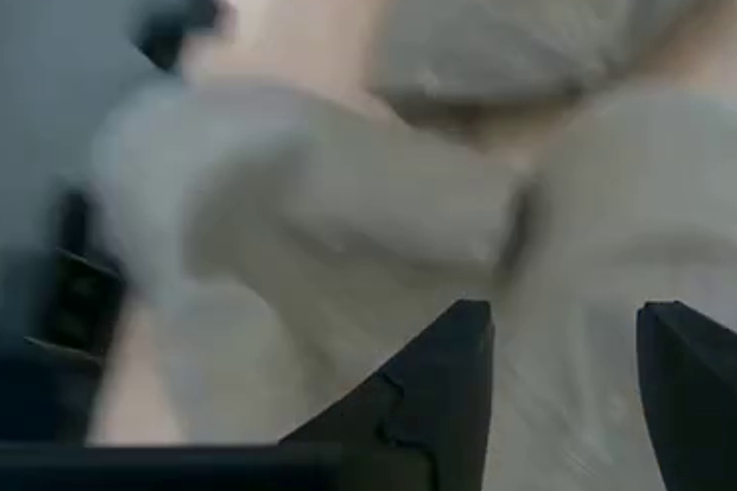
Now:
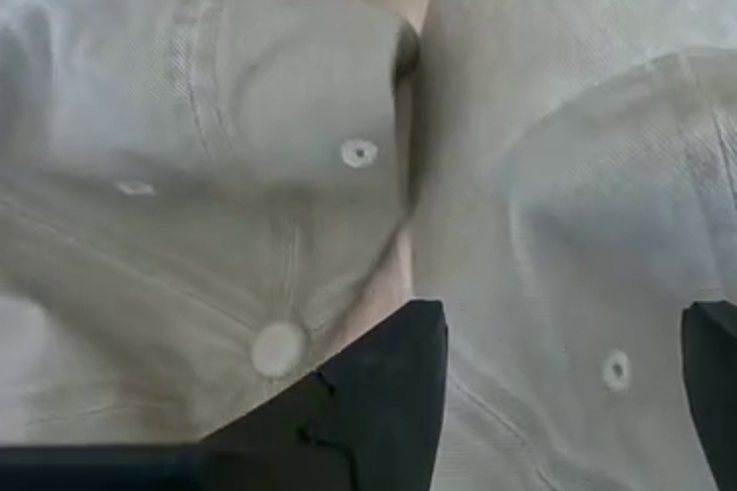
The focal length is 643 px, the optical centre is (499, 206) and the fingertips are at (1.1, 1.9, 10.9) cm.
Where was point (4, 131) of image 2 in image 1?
[273, 197]
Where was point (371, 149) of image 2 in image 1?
[487, 248]
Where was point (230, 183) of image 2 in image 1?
[397, 251]
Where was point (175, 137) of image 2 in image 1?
[375, 218]
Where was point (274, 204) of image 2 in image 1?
[416, 271]
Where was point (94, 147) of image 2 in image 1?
[324, 216]
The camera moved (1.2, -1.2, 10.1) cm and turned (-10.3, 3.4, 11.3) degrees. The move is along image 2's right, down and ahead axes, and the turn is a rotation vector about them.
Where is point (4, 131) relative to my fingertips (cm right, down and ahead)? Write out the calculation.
In image 1: (273, 197)
Lens distortion: small
With the camera's turn undone = (273, 197) rotated by (10.3, -3.4, -11.3) degrees = (217, 129)
Shift in x = 217 − 4 = 213 px
Pixels from centre = 217 − 499 = -282 px
Depth = (focal length × move right − pixels from centre × move ahead) ÷ shift = (643 × 1.2 − (-282) × 10.1) ÷ 213 = (771.6 − (-2848.2)) ÷ 213 = 3619.8 ÷ 213 = 17.0 cm
Right of the camera = (x − centre x) × depth ÷ focal length = (4 − 499) × 17.0 ÷ 643 = -13.1 cm
Down from the camera = (y − centre y) × depth ÷ focal length = (131 − 206) × 17.0 ÷ 643 = -2.0 cm
From the fingertips = (right, down, depth) − fingertips = (-13.1, -2.0, 17.0) − (1.1, 1.9, 10.9) = (-14.2, -3.9, 6.1) cm
Between the fingers? no
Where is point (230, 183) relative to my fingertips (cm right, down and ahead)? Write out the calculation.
In image 1: (397, 251)
Lens distortion: small
With the camera's turn undone = (397, 251) rotated by (10.3, -3.4, -11.3) degrees = (357, 159)
Shift in x = 357 − 230 = 127 px
Pixels from centre = 357 − 499 = -142 px
Depth = (focal length × move right − pixels from centre × move ahead) ÷ shift = (643 × 1.2 − (-142) × 10.1) ÷ 127 = (771.6 − (-1434.2)) ÷ 127 = 2205.8 ÷ 127 = 17.4 cm
Right of the camera = (x − centre x) × depth ÷ focal length = (230 − 499) × 17.4 ÷ 643 = -7.3 cm
Down from the camera = (y − centre y) × depth ÷ focal length = (183 − 206) × 17.4 ÷ 643 = -0.6 cm
From the fingertips = (right, down, depth) − fingertips = (-7.3, -0.6, 17.4) − (1.1, 1.9, 10.9) = (-8.4, -2.5, 6.5) cm
Between the fingers? no
